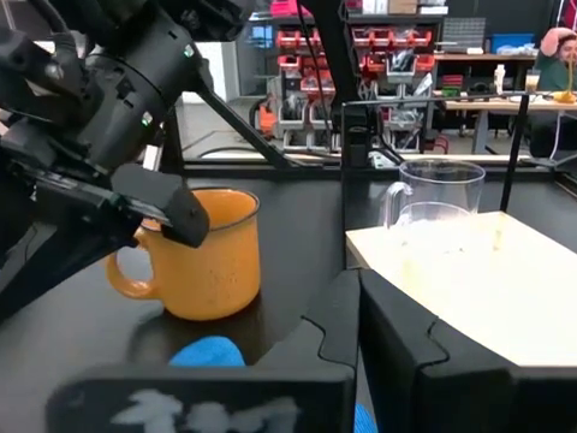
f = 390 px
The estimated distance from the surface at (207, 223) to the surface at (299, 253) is 226 mm.
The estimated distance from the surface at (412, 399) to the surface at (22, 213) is 233 mm.
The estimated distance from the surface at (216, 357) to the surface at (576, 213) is 528 mm.
